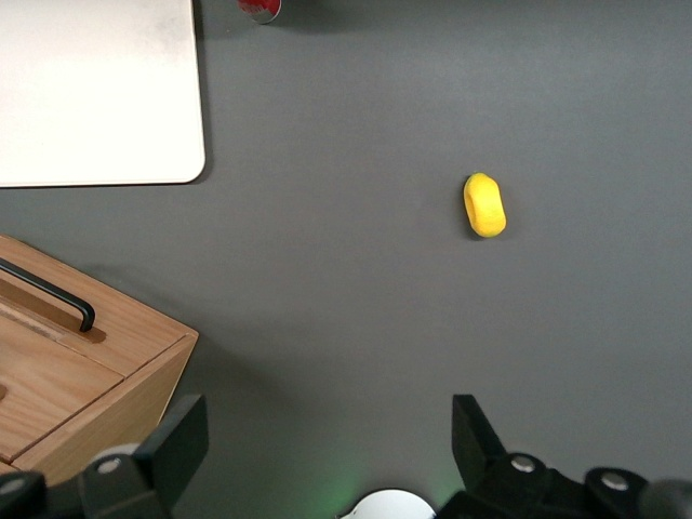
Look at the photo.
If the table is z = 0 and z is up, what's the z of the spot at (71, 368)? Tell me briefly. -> Relative to the table, the height of the spot at (71, 368) is 7.6 inches.
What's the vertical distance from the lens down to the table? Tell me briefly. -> The lens's height over the table is 23.1 inches.
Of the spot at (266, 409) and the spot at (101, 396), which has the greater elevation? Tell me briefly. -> Of the spot at (266, 409) and the spot at (101, 396), the spot at (101, 396) is higher.
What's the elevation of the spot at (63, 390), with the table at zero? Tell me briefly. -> Measured up from the table, the spot at (63, 390) is at 8.7 inches.
